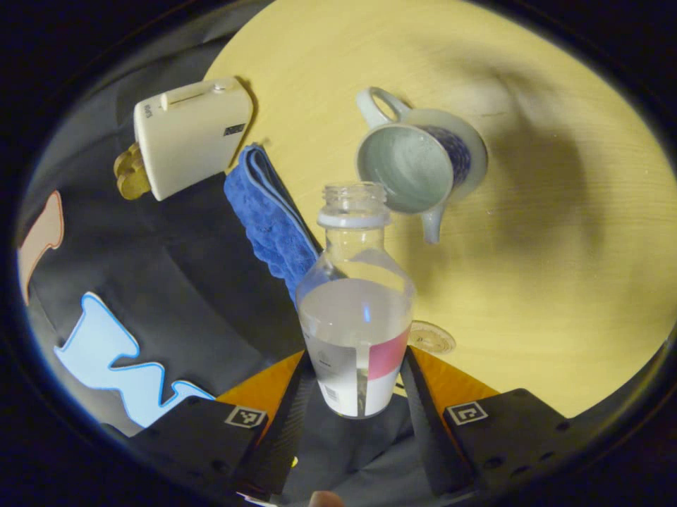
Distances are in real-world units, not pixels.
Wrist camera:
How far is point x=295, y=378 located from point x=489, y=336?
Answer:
28.1 centimeters
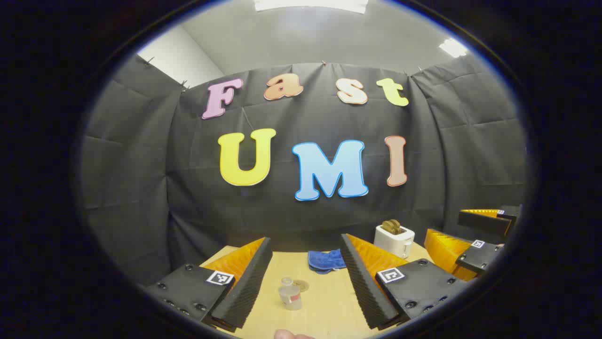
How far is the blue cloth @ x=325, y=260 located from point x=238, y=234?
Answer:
50.3 centimeters
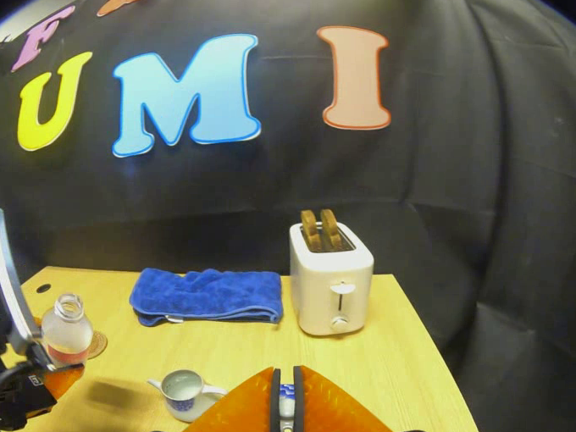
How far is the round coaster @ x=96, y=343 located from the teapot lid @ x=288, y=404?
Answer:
50.8 centimeters
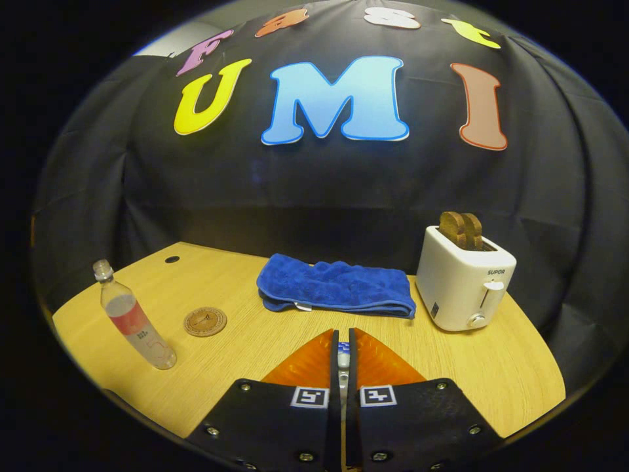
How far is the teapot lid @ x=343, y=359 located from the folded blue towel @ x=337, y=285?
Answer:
31.8 centimeters
